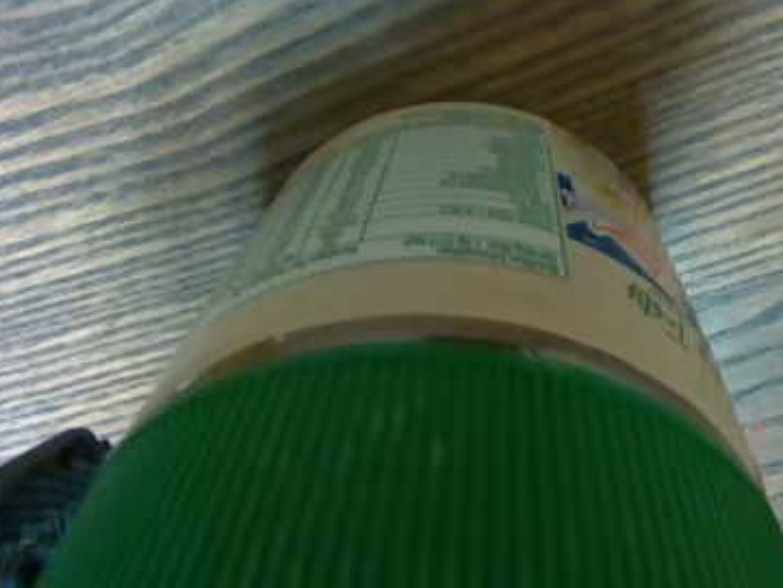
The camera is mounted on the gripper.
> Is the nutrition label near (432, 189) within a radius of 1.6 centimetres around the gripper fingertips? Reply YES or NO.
NO.
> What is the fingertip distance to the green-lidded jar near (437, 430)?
approx 4.8 centimetres
